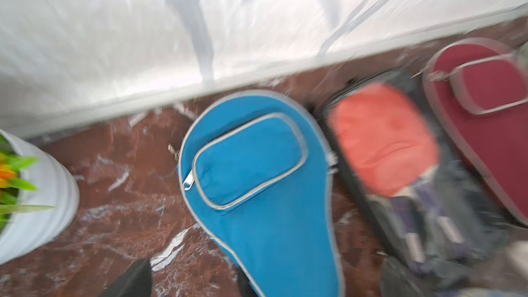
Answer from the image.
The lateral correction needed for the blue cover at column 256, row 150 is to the left.
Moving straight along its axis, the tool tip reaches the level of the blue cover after 8.8 in.
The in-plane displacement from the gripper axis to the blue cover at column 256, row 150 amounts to 0.5 in to the left and 3.3 in down.
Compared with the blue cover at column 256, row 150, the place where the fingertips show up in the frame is lower.
